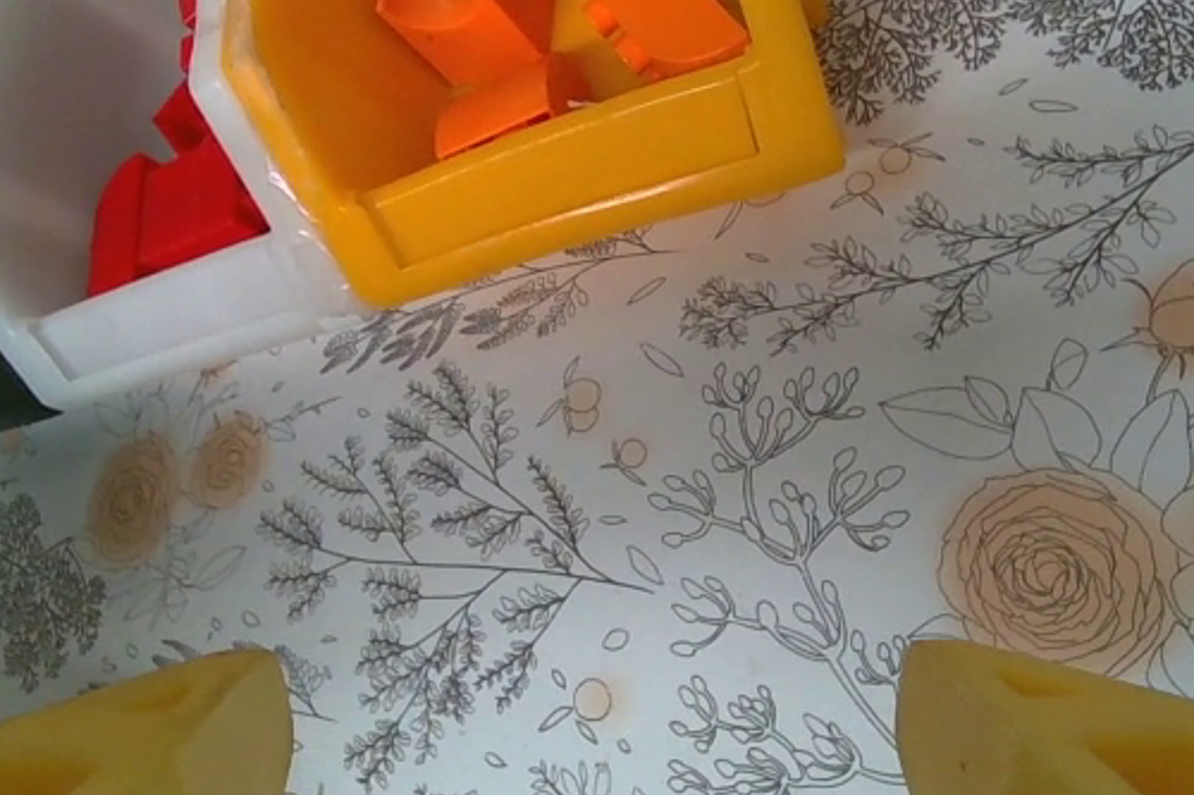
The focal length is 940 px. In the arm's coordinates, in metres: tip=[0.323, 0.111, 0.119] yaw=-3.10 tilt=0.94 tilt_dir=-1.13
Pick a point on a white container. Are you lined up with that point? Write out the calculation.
White container: at (58, 70)
Spot straight below the gripper: (854, 701)
Error right in the image ~ -0.212 m
Error up in the image ~ 0.193 m
Image right, in the arm's axes = (cos(yaw), sin(yaw)) = (cos(-3.10), sin(-3.10)) = (-0.999, -0.042)
Image up, in the arm's axes = (-sin(yaw), cos(yaw)) = (0.042, -0.999)
Move = error right * image right + error up * image up = -0.212 * (-0.999, -0.042) + 0.193 * (0.042, -0.999) = (0.220, -0.184) m
Goal = tip + move = (0.323, 0.111) + (0.220, -0.184) = (0.543, -0.073) m
Length of the move = sqrt(0.220**2 + (-0.184)**2) = 0.287 m
Lined up (within 0.02 m)? 0.287 >= 0.02, so no
